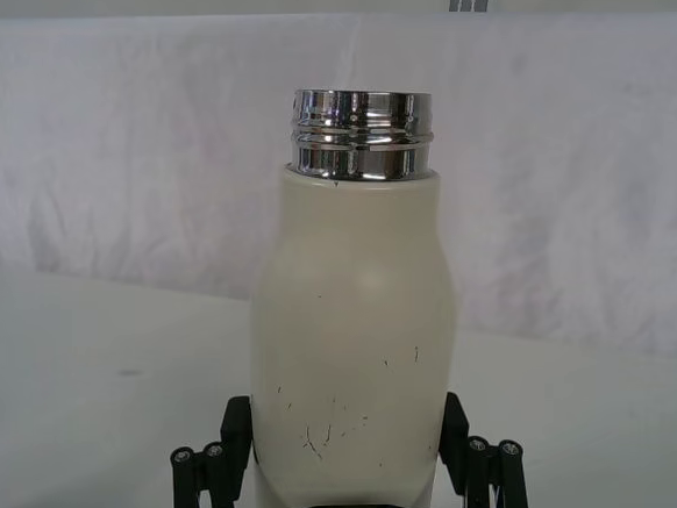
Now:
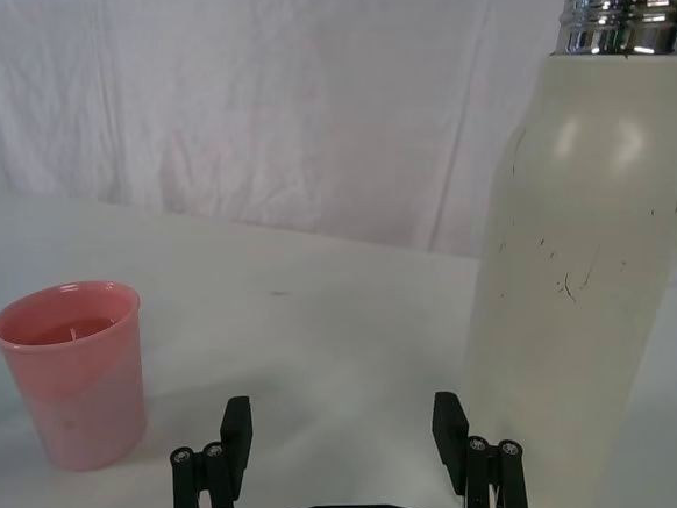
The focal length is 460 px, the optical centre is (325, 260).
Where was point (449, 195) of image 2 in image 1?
hidden
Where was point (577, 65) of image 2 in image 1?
[303, 190]
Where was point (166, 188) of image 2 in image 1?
[37, 242]
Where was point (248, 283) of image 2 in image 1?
[100, 360]
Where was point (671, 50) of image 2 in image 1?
[401, 175]
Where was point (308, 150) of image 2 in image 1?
[187, 202]
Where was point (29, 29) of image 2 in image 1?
out of view
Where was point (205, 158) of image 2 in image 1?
[77, 210]
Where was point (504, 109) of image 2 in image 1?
hidden
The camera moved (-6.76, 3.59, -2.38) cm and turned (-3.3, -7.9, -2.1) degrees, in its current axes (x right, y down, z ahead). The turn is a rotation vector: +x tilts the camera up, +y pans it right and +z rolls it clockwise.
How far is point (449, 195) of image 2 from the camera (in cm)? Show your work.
Match in image 1: hidden, so can't triangulate
Depth by eye ≈ 56.3 cm
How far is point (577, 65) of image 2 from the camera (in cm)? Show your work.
Match in image 1: (303, 190)
Lens distortion: small
Corrected for the turn = (303, 190) rotated by (3.3, 7.9, 2.1) degrees = (370, 163)
Parallax in x = 370 − 577 = -207 px
Pixels from centre = 370 − 325 = 45 px
Depth = (focal length × move right − pixels from centre × move ahead) / parallax = (460 × (-6.76) − 45 × (-2.38)) / (-207) = (-3109.6 − (-107.1)) / (-207) = -3002.5 / (-207) = 14.5 cm
